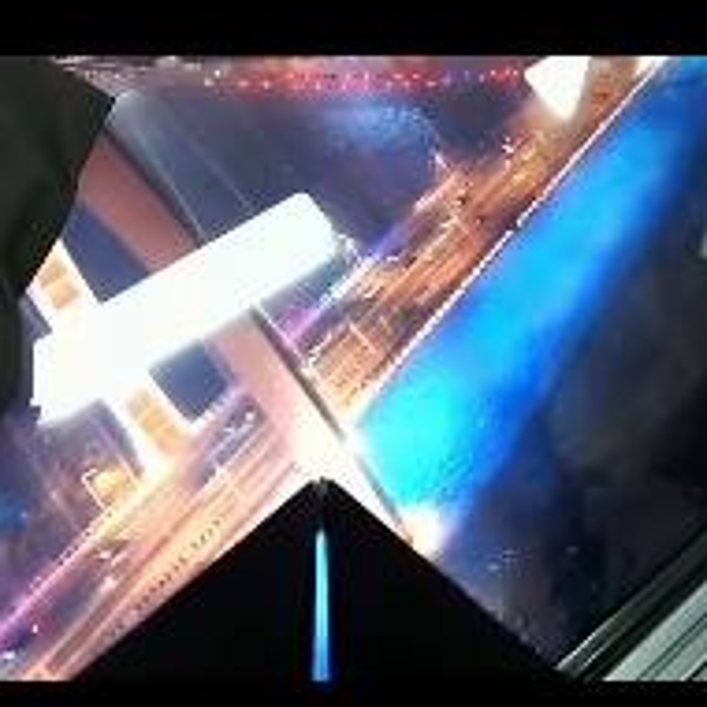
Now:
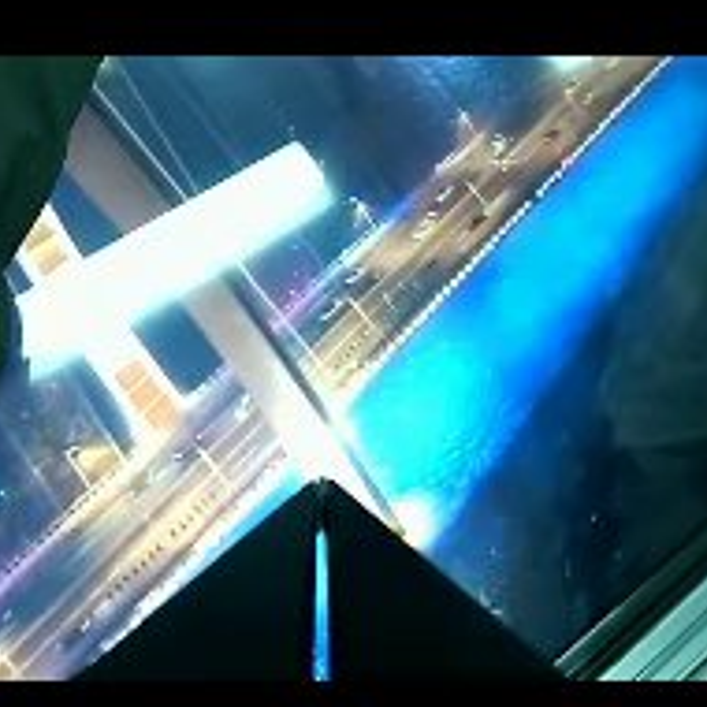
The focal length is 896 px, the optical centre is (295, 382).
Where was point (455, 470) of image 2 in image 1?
[458, 480]
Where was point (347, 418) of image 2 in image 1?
[356, 433]
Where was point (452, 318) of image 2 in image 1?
[446, 339]
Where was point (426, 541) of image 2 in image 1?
[433, 548]
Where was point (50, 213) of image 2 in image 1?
[62, 251]
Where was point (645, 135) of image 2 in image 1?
[613, 169]
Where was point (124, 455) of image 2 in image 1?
[136, 478]
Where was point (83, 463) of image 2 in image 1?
[98, 486]
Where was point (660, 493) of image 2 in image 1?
[653, 497]
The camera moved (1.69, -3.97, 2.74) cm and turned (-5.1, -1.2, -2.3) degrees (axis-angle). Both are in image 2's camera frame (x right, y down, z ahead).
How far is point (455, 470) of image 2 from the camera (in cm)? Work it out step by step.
Match in image 1: (458, 480)
Lens distortion: small
Without the rotation = (458, 480) rotated by (5.1, 1.2, 2.3) degrees = (474, 407)
Disparity in y = 407 - 470 = -63 px
Pixels from centre = 407 - 382 = 25 px
Depth = (focal length × move down - pixels from centre × move ahead) / disparity = (896 × (-3.97) - 25 × 2.74) / (-63) = (-3557.12 - 68.5) / (-63) = -3625.62 / (-63) = 57.5 cm
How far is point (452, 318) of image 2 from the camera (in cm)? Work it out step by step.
Match in image 1: (446, 339)
Lens distortion: small
Without the rotation = (446, 339) rotated by (5.1, 1.2, 2.3) degrees = (470, 265)
Disparity in y = 265 - 318 = -53 px
Pixels from centre = 265 - 382 = -117 px
Depth = (focal length × move down - pixels from centre × move ahead) / disparity = (896 × (-3.97) - (-117) × 2.74) / (-53) = (-3557.12 - (-320.58)) / (-53) = -3236.54 / (-53) = 61.1 cm
